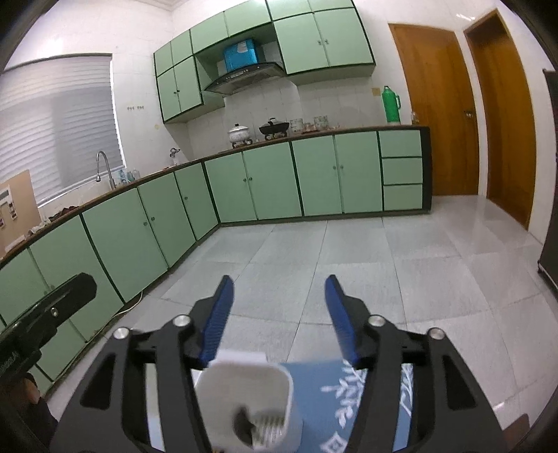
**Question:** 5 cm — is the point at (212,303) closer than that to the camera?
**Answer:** no

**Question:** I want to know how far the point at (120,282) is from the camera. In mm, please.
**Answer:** About 1108 mm from the camera.

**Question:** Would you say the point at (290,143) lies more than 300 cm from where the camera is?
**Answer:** no

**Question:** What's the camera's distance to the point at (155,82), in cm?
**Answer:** The point at (155,82) sits about 181.9 cm away.

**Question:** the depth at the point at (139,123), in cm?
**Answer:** About 173.9 cm.

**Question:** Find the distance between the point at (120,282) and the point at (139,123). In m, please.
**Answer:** I'd say 1.680 m.

